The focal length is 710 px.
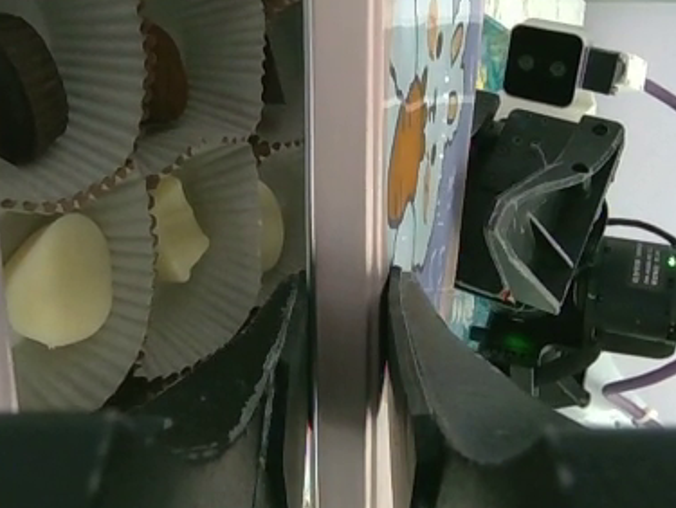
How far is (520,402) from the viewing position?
8.1cm

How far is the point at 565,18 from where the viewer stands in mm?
849

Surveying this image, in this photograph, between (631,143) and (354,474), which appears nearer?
(354,474)

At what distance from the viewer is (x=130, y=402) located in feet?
0.653

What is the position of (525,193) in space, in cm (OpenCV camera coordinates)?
(7.5, -2.4, 27.9)

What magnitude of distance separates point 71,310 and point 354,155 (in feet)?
0.366

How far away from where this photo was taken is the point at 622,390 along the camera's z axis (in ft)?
1.592

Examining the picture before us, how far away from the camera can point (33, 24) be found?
0.185 meters

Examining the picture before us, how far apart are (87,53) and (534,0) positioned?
0.606 meters

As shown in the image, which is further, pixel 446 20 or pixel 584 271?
pixel 584 271

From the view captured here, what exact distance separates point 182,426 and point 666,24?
41.72 inches

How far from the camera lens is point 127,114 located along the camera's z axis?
0.618ft

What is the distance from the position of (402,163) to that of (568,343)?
1.043 ft

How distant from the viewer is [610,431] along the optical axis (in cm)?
3.4

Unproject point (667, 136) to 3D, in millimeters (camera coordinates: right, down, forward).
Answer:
(468, -167, 976)

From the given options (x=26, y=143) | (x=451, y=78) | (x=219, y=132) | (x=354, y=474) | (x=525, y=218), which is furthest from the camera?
(x=525, y=218)

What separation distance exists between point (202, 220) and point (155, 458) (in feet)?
0.710

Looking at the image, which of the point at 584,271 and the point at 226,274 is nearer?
the point at 226,274

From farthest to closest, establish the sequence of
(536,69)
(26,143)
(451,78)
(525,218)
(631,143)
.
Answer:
(631,143), (536,69), (525,218), (451,78), (26,143)

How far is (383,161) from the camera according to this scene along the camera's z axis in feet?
0.399

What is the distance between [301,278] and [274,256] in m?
0.120

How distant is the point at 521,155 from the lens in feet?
1.158

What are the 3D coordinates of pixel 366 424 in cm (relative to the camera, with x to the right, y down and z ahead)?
(0.5, 3.2, 13.5)
